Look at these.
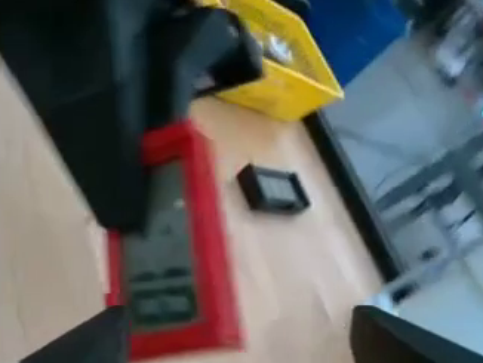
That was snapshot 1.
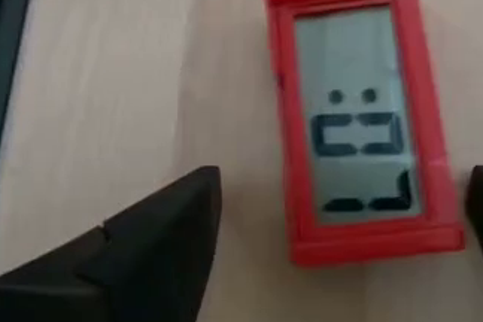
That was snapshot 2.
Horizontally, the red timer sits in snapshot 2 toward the right.
